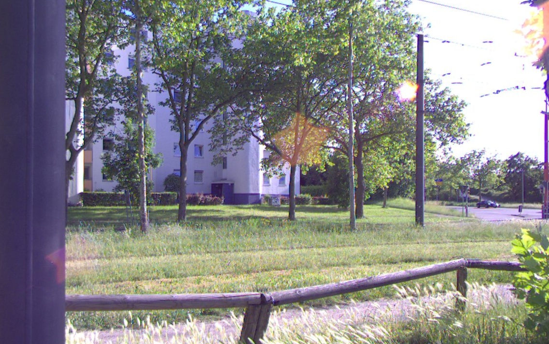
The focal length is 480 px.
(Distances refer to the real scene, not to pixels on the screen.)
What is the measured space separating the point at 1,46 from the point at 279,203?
44.8m

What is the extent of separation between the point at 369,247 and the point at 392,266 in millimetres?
2498

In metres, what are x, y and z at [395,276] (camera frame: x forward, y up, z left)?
(8.09, -1.65, -1.96)

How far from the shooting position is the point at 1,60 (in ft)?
5.52

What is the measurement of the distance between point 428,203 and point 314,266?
52505mm

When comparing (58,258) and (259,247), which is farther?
(259,247)

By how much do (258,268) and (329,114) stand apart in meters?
26.1

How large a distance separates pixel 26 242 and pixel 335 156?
141 ft

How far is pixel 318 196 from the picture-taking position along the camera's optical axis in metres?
58.0

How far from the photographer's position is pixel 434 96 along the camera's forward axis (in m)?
32.7

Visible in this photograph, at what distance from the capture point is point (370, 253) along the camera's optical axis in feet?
37.0

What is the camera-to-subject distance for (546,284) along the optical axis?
4.69m

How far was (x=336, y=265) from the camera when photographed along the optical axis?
30.4ft

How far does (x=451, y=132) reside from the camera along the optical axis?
111ft

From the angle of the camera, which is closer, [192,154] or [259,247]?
[259,247]

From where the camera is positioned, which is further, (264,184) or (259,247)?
(264,184)

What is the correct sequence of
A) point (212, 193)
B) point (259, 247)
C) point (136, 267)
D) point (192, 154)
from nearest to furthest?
1. point (136, 267)
2. point (259, 247)
3. point (212, 193)
4. point (192, 154)

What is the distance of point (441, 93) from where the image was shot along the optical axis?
3408 cm

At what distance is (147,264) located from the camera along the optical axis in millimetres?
8432

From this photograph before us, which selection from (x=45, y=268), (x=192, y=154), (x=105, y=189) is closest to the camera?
(x=45, y=268)

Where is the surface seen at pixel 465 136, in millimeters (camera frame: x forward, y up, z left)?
(35501, 2363, -13200)

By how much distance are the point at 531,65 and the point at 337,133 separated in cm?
3631

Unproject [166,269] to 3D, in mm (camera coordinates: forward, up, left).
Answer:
(8148, -1644, 1896)
